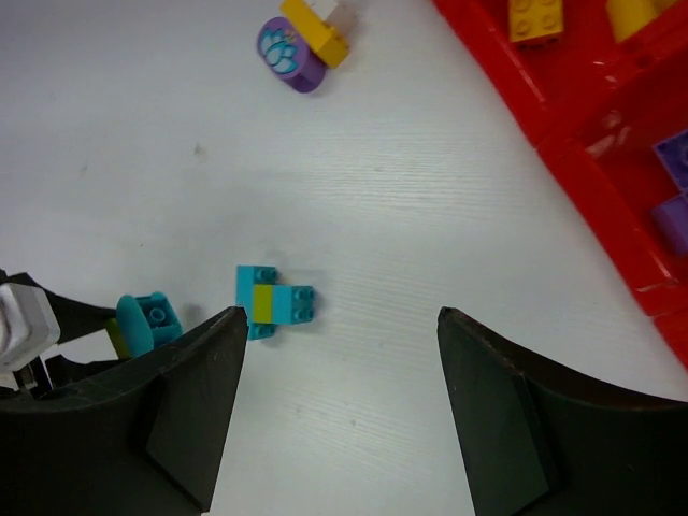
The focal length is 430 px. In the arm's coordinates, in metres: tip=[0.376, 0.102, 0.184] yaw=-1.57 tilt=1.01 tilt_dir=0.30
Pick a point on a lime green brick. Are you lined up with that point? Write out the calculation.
Lime green brick: pixel (261, 290)
Spot straight below the gripper: (451, 304)
Error right in the image ≈ -0.149 m
Error up in the image ≈ 0.010 m
Image right, in the arm's axes = (cos(yaw), sin(yaw)) = (cos(-1.57), sin(-1.57)) = (0.001, -1.000)
Image up, in the arm's axes = (-sin(yaw), cos(yaw)) = (1.000, 0.001)
Move = error right × image right + error up × image up = -0.149 × (0.001, -1.000) + 0.010 × (1.000, 0.001) = (0.010, 0.149) m
New position = tip + move = (0.376, 0.102) + (0.010, 0.149) = (0.386, 0.251) m
Distance to move = √(0.010² + 0.149²) = 0.149 m
Lined up (within 0.02 m)? 0.149 ≥ 0.02, so no
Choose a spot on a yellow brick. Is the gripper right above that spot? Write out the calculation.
Yellow brick: pixel (533, 18)
Spot straight below the gripper: (451, 304)
Error right in the image ≈ 0.065 m
Error up in the image ≈ 0.188 m
Image right, in the arm's axes = (cos(yaw), sin(yaw)) = (cos(-1.57), sin(-1.57)) = (0.001, -1.000)
Image up, in the arm's axes = (-sin(yaw), cos(yaw)) = (1.000, 0.001)
Move = error right × image right + error up × image up = 0.065 × (0.001, -1.000) + 0.188 × (1.000, 0.001) = (0.188, -0.065) m
New position = tip + move = (0.376, 0.102) + (0.188, -0.065) = (0.564, 0.037) m
Distance to move = √(0.188² + (-0.065)²) = 0.199 m
Lined up (within 0.02 m)? 0.199 ≥ 0.02, so no
